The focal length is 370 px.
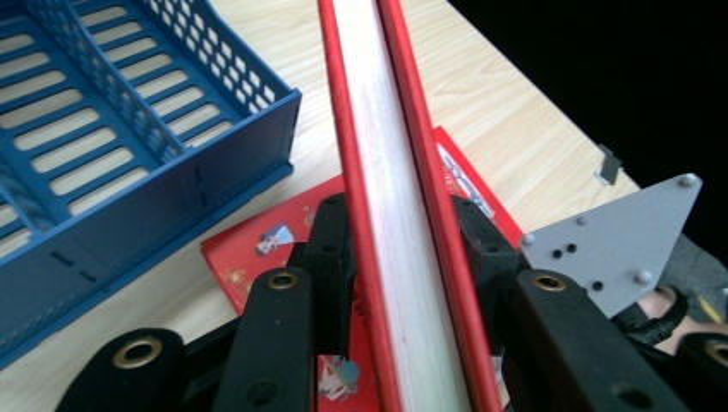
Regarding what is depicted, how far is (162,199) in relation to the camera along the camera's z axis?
0.224m

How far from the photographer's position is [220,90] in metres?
0.337

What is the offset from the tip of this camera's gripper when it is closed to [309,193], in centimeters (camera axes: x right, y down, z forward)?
(-5.2, -1.8, 18.4)

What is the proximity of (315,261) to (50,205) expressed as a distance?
0.930 feet

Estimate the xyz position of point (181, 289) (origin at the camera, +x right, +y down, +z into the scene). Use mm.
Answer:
(-131, 60, 268)

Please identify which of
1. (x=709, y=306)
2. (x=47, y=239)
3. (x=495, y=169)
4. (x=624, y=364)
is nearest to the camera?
(x=624, y=364)

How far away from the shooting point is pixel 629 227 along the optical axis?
0.559 ft

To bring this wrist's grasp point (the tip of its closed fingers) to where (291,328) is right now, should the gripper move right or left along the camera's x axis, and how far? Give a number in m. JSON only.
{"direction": "left", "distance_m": 0.022}

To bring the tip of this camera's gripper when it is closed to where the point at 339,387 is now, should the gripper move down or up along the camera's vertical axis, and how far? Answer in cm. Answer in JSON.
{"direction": "down", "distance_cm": 11.3}

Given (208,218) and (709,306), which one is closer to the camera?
(208,218)

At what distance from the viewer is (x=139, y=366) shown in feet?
0.186

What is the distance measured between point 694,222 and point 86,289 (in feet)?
4.460

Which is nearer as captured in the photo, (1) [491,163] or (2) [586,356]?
(2) [586,356]

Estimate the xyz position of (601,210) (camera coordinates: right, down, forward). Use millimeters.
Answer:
(114, 2, 177)

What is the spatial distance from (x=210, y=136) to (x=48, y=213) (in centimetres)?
12.8

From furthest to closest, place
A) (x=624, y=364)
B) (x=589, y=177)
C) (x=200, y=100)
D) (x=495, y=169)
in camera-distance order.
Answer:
(x=589, y=177), (x=495, y=169), (x=200, y=100), (x=624, y=364)

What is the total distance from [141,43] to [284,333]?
1.279 feet

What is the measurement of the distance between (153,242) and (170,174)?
2.83 inches

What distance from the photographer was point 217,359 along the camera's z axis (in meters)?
0.068

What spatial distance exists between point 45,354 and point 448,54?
1.552 ft

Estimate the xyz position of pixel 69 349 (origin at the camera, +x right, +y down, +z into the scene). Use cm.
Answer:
(-18.7, 9.2, 23.6)

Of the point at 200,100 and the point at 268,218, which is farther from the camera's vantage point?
the point at 200,100

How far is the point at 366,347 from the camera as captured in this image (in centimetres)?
26.2

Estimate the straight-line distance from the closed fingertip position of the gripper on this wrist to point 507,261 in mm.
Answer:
40

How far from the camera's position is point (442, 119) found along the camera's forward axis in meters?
0.409

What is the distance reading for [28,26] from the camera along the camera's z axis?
32.2cm

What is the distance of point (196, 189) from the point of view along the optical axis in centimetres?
24.6
